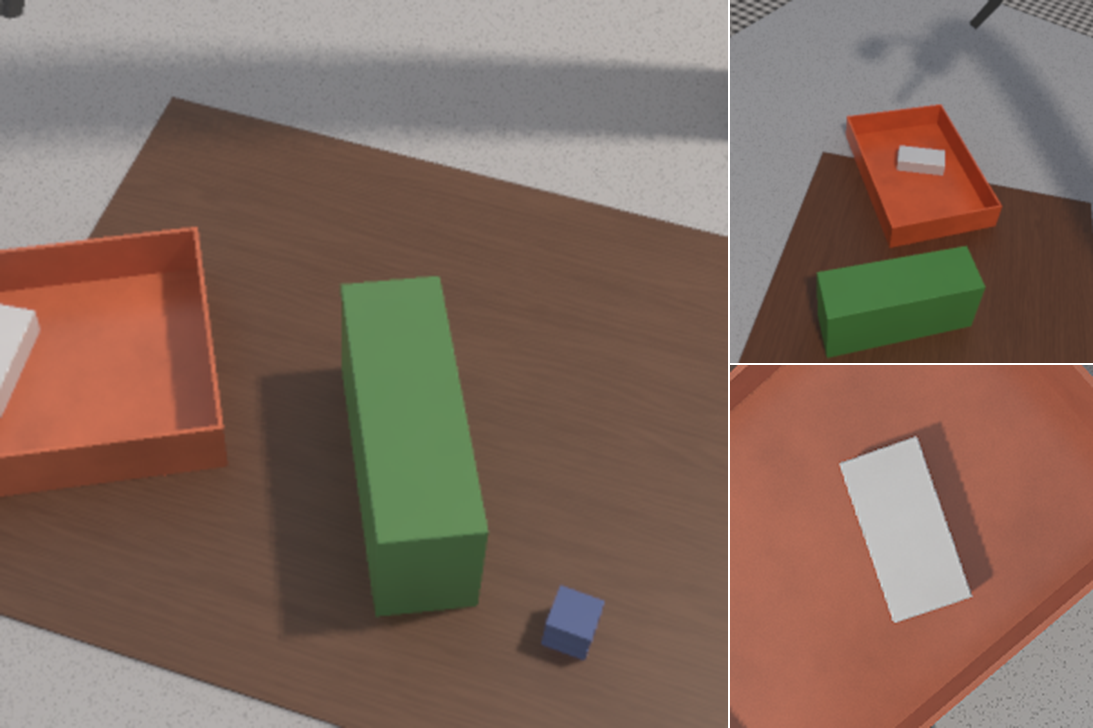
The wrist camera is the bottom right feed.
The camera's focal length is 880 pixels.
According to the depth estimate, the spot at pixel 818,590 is 381 mm from the camera.
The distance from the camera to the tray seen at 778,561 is 381 mm.
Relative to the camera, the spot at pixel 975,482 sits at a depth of 387 mm.
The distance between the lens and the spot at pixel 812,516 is 382 mm.
